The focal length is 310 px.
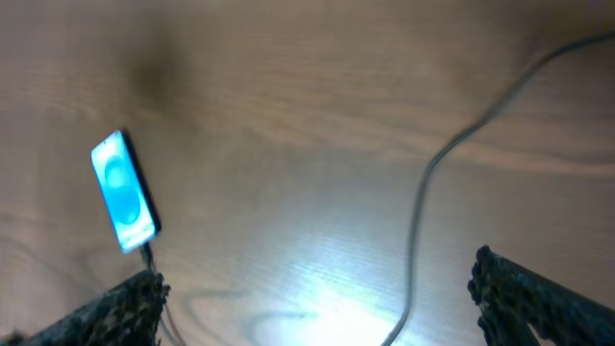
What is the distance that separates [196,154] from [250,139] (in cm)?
8.0

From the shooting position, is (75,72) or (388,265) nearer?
(388,265)

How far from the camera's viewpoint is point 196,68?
1.300ft

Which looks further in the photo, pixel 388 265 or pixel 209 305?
pixel 209 305

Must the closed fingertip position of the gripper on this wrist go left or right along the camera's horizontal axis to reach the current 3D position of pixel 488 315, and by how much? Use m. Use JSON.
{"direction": "right", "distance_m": 0.045}

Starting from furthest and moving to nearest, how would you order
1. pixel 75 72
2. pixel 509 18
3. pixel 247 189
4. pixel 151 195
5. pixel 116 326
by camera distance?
1. pixel 75 72
2. pixel 151 195
3. pixel 247 189
4. pixel 509 18
5. pixel 116 326

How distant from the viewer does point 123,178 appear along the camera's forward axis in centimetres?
42.9

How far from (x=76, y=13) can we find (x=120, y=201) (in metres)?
0.310

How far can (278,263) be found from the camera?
0.351 m

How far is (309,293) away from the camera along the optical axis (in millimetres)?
337

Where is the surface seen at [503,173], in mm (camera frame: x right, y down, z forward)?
(174, 2, 272)

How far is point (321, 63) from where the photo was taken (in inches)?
13.17

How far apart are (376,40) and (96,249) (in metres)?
0.480

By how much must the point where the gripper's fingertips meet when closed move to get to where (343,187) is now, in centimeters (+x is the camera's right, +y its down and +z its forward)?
(4.1, -1.8, 23.0)

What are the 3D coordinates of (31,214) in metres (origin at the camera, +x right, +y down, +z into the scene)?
(-0.462, 0.073, 0.521)

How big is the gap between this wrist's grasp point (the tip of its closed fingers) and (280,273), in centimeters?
26.8

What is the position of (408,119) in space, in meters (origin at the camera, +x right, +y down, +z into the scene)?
(0.101, -0.050, 0.301)

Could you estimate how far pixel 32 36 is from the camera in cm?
52.5

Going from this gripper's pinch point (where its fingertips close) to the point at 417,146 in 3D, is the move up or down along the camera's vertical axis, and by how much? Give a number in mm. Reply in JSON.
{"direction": "up", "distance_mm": 59}

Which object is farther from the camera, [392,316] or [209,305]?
[209,305]

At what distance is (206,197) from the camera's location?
0.388 meters

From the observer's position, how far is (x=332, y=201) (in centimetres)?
32.9

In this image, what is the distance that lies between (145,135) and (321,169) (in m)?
0.259

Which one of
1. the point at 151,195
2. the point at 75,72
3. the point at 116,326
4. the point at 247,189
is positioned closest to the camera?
the point at 116,326

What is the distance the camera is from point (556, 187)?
258 mm

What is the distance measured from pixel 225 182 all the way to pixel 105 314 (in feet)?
1.015

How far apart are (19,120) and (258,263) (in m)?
0.511
